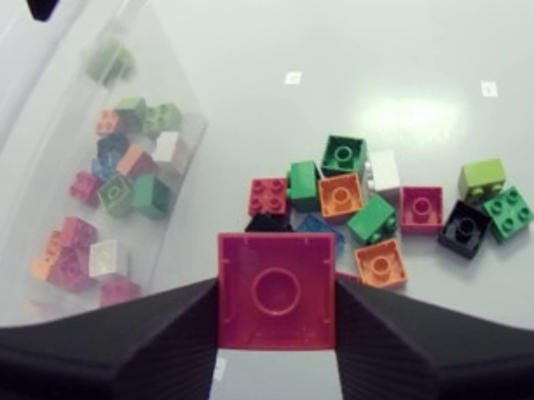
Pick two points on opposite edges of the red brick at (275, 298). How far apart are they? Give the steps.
True size: about 3.3 cm
Endpoints: (275, 233), (275, 350)
Apparent size = 350 - 233 = 117 px
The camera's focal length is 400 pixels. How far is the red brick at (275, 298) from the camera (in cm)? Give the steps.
Depth = focal length * true size / apparent size = 400 * 3.3 / 117 = 11.3 cm
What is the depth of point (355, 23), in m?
0.405
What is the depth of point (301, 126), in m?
0.366
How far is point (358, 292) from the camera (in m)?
0.088
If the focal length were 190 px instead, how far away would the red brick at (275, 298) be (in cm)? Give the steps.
Depth = focal length * true size / apparent size = 190 * 3.3 / 117 = 5.4 cm
